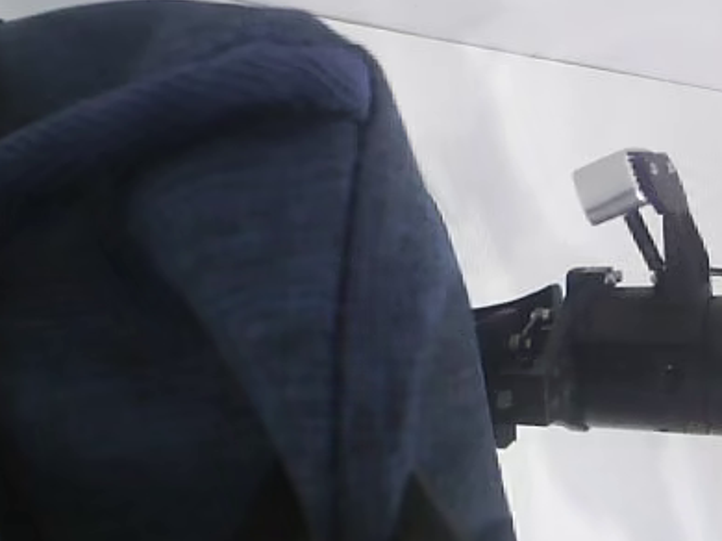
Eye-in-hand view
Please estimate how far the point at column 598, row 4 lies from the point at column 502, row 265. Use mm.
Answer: 181mm.
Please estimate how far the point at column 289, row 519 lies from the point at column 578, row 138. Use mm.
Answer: 636mm.
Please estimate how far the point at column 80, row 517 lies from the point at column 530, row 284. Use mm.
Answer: 527mm.
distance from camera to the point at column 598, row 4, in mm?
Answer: 603mm.
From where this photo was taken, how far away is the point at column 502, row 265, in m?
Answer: 0.602m.
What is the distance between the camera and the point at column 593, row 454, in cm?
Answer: 61.9cm.
